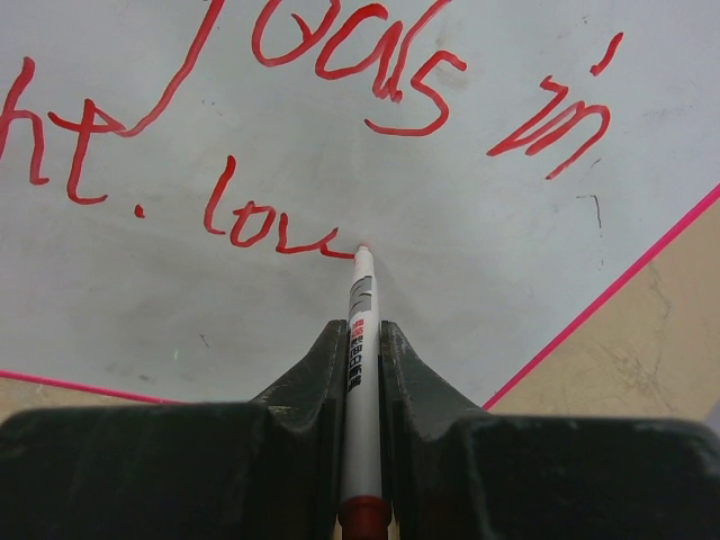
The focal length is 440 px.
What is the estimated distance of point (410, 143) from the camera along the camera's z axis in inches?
6.33

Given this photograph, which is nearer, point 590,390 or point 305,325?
point 305,325

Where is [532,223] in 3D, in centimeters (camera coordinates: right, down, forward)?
(6.9, -2.3, 18.6)

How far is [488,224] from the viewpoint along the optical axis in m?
0.185

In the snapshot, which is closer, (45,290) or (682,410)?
(45,290)

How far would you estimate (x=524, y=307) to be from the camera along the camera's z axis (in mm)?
219

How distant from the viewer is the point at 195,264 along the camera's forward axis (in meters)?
0.196

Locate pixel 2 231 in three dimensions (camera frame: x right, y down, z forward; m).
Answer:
(-0.152, -0.019, 0.182)

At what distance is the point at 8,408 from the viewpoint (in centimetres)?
25.7

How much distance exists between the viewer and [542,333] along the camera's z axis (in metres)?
0.234

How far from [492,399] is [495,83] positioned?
0.642ft

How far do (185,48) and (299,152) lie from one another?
4.8 cm

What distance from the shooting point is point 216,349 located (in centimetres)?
23.8

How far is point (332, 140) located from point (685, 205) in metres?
0.149

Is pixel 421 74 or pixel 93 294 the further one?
pixel 93 294

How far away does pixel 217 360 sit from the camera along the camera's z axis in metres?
0.244

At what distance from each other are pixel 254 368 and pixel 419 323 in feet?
0.320

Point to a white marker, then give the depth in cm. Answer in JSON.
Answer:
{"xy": [360, 326], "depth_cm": 13.5}
